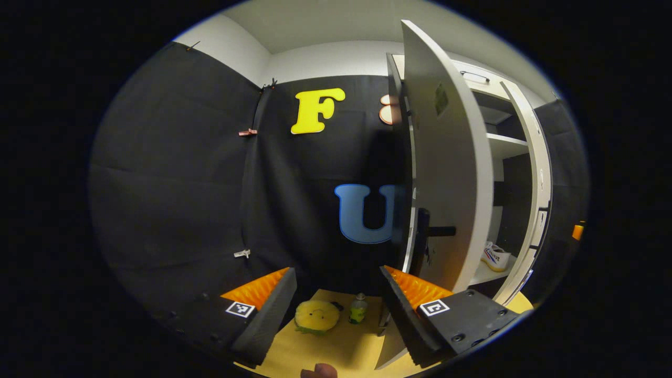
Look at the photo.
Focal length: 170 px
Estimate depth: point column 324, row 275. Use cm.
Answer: Roughly 77.4 centimetres.
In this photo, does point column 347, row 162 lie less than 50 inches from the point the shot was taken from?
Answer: Yep.
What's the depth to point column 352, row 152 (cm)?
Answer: Roughly 77.7 centimetres.
